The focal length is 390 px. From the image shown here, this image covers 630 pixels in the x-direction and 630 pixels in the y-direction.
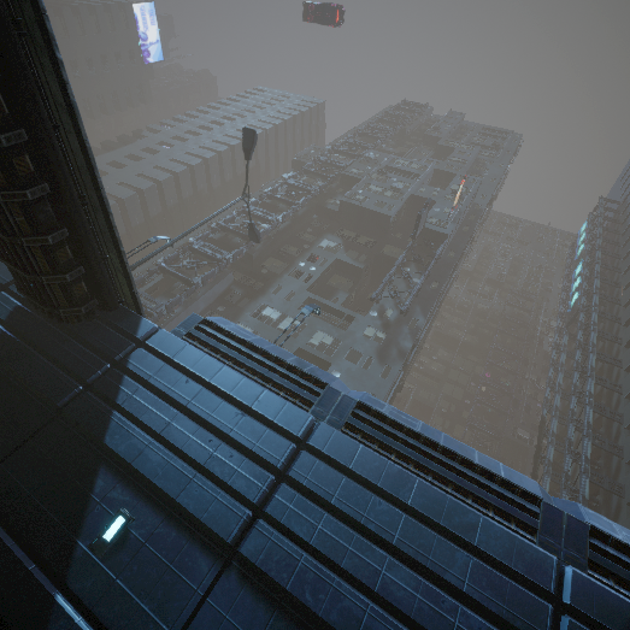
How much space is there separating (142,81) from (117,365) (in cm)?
8221

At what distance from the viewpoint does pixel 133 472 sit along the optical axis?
9.41 meters

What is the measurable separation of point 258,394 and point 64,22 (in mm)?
77268

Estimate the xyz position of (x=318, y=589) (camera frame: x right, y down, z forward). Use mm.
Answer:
(49, 5405, 8070)

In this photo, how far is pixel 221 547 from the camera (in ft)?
28.2

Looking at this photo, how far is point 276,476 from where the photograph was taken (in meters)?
9.71

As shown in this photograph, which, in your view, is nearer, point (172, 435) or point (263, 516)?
point (263, 516)

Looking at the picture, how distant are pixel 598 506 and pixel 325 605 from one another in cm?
2891

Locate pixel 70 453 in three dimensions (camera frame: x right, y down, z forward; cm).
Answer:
(-616, 346, 968)

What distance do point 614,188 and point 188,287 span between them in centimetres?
6586

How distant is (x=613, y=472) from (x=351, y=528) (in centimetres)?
2832

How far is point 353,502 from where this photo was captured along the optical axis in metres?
9.24

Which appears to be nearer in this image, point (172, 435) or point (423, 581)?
point (423, 581)

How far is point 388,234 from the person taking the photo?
42.0 meters

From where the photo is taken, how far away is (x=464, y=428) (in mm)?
55225

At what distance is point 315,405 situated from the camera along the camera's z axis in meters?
11.4

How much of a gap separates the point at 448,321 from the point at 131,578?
6726cm

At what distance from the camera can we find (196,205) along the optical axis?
57.9 metres

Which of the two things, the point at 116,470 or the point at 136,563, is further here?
the point at 116,470

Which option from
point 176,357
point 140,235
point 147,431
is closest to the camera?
point 147,431

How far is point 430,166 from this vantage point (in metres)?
48.3

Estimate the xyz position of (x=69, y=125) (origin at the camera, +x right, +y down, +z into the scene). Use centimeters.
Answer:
(-600, -463, 881)

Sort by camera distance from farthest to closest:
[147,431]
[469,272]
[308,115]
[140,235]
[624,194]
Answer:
[469,272] > [308,115] > [624,194] > [140,235] > [147,431]
